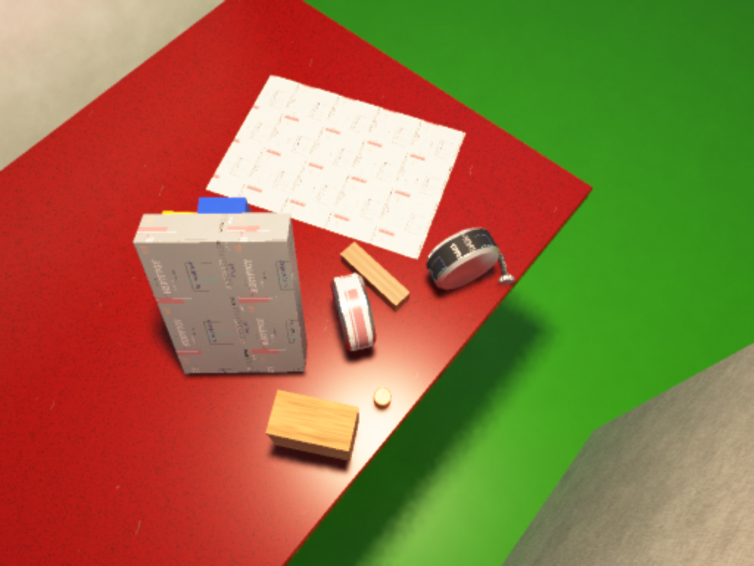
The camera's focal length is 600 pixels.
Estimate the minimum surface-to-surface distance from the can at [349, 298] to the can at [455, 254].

8.1 cm

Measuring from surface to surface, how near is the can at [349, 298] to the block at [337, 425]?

6.7 cm

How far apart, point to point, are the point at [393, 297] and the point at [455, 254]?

9.3 cm

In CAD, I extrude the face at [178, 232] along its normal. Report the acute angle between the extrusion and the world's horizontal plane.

71°

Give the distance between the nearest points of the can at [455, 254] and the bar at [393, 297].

3.2 cm

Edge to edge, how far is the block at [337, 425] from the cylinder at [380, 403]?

2.4 cm

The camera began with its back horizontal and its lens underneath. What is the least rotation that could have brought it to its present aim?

24°

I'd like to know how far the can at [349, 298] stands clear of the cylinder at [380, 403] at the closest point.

4.8 cm

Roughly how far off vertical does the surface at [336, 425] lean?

90°

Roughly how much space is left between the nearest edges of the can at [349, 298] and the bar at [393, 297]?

1.4 cm

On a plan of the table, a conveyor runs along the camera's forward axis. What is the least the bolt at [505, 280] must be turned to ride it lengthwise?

9°

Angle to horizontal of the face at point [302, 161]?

0°

